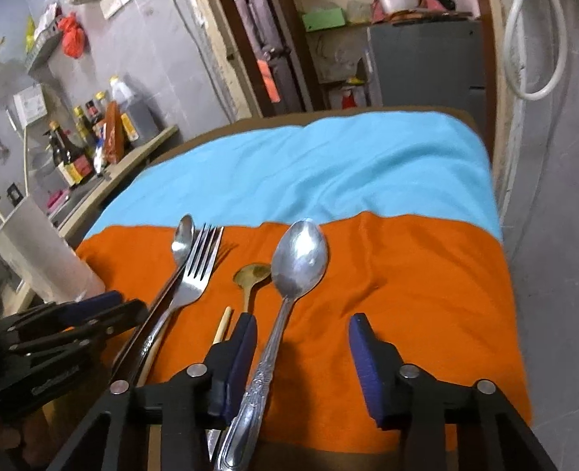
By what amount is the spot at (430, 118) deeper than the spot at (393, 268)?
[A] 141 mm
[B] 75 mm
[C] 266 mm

B

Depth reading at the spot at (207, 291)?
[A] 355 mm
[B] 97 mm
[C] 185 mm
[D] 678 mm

C

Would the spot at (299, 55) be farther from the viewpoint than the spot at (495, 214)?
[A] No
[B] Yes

B

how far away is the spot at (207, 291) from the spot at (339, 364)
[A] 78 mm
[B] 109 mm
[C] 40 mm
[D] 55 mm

B

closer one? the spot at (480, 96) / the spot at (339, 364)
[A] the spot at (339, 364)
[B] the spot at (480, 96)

A

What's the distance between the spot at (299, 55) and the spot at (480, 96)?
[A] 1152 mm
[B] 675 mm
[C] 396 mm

A

